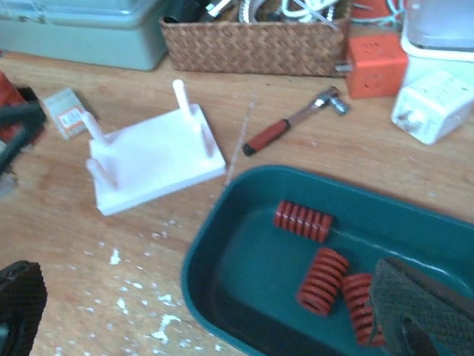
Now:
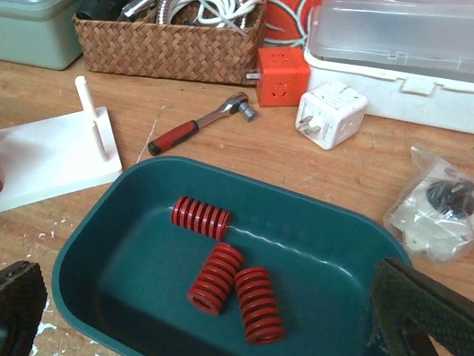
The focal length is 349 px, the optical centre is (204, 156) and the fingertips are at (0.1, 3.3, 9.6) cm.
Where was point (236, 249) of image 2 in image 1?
[340, 254]
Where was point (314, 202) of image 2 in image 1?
[421, 211]
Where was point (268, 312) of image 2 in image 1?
[378, 318]
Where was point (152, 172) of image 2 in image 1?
[256, 179]
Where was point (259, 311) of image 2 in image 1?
[369, 317]
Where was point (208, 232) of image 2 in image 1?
[311, 236]
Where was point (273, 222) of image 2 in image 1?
[375, 226]
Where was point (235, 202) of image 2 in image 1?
[335, 206]
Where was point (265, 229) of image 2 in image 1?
[367, 232]
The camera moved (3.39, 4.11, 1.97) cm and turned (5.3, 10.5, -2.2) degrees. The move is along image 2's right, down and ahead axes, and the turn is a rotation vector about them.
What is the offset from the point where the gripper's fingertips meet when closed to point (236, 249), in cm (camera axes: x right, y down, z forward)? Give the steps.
Same point in image 1: (340, 254)
Lens distortion: small
Without the rotation = (340, 254) rotated by (-5.3, -10.5, 2.2) degrees = (269, 288)
Parallax in y = 288 - 249 = 39 px
Pixels from centre = 288 - 156 = 132 px
Depth = (focal length × move down - pixels from centre × move ahead) / parallax = (349 × 4.11 - 132 × 1.97) / 39 = (1434.39 - 260.04) / 39 = 1174.35 / 39 = 30.1 cm
Right of the camera = (x - centre x) × depth / focal length = (236 - 204) × 30.1 / 349 = 2.8 cm
Down from the camera = (y - centre y) × depth / focal length = (249 - 156) × 30.1 / 349 = 8.0 cm
From the fingertips = (right, down, depth) - fingertips = (2.8, 8.0, 30.1) - (0.1, 3.3, 9.6) = (2.7, 4.7, 20.5) cm
Between the fingers? no
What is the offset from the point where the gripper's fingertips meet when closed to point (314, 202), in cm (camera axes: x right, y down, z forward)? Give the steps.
Same point in image 1: (421, 211)
Lens distortion: small
Without the rotation = (421, 211) rotated by (-5.3, -10.5, 2.2) degrees = (341, 245)
Parallax in y = 245 - 202 = 43 px
Pixels from centre = 245 - 156 = 89 px
Depth = (focal length × move down - pixels from centre × move ahead) / parallax = (349 × 4.11 - 89 × 1.97) / 43 = (1434.39 - 175.33) / 43 = 1259.06 / 43 = 29.3 cm
Right of the camera ≈ 9.4 cm
Down from the camera ≈ 3.9 cm
From the fingertips = (right, down, depth) - fingertips = (9.4, 3.9, 29.3) - (0.1, 3.3, 9.6) = (9.3, 0.6, 19.7) cm
Between the fingers? no
